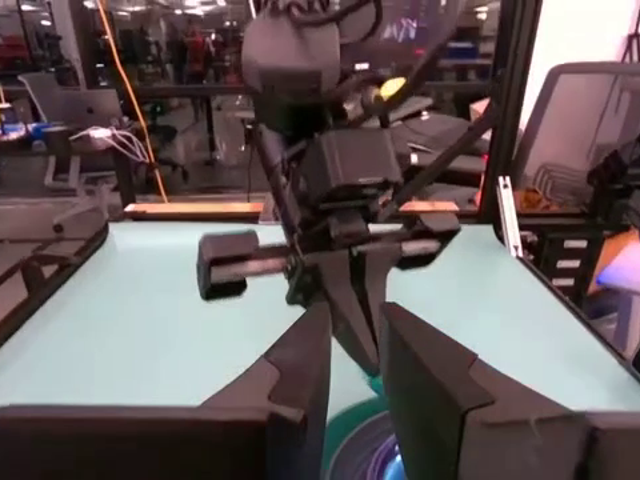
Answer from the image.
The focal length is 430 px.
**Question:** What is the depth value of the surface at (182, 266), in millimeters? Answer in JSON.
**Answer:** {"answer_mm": 683}

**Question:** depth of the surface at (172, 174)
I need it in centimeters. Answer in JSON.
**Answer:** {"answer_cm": 355.1}

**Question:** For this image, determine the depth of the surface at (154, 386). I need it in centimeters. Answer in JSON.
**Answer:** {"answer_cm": 44.5}

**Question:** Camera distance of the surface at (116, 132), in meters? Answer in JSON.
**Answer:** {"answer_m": 2.105}

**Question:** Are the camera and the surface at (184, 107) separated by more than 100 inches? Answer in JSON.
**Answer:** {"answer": true}

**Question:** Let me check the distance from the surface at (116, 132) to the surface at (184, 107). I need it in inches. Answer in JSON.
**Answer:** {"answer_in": 62.0}

